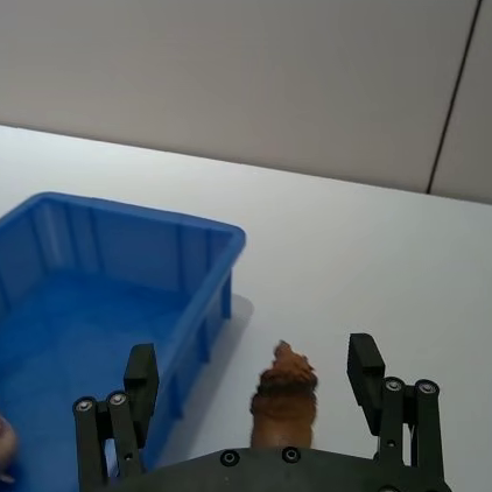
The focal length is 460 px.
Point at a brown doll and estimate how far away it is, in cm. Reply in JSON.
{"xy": [285, 400], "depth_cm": 22.6}
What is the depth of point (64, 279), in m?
0.387
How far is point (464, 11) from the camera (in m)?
0.437
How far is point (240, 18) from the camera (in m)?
0.506
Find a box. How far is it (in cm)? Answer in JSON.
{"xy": [149, 247], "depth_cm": 36.0}
